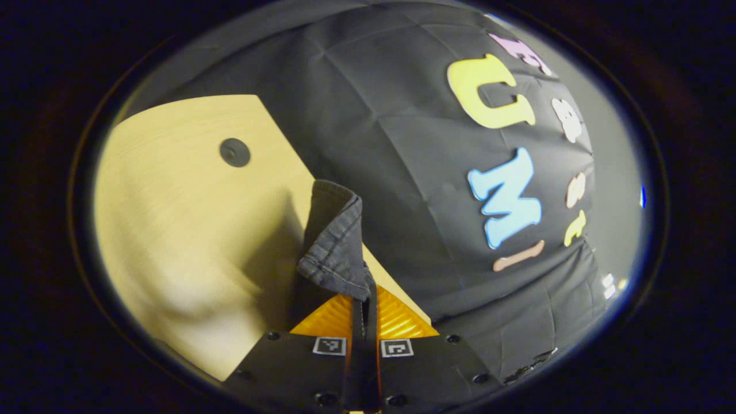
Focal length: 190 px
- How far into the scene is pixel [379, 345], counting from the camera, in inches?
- Roughly 2.5 inches.
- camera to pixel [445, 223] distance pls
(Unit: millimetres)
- It's about 637 millimetres away.
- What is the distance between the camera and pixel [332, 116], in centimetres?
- Around 52.8 centimetres.
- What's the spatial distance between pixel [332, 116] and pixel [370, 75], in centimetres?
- About 21.4 centimetres.
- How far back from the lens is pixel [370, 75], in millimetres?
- Roughly 456 millimetres.
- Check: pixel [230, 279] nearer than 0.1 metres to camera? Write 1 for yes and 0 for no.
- 0
